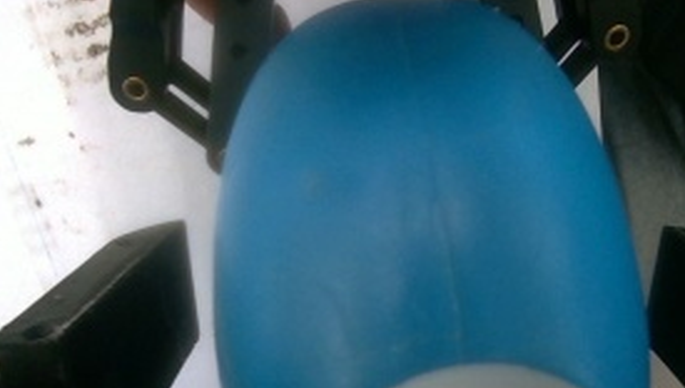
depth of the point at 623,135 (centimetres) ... 38
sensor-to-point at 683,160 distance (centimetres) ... 36
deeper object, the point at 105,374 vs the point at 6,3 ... point at 6,3
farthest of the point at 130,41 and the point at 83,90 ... point at 83,90
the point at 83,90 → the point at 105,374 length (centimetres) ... 22
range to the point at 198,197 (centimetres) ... 28
